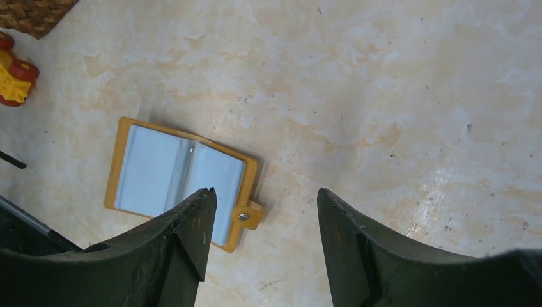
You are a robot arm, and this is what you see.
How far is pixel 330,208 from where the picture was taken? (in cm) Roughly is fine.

12 cm

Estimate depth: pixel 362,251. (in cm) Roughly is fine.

8 cm

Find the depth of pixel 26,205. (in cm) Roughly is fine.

41 cm

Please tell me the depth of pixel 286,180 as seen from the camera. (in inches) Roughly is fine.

11 in

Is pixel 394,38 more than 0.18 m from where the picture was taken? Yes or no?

Yes

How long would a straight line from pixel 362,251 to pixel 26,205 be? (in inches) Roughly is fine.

20 in

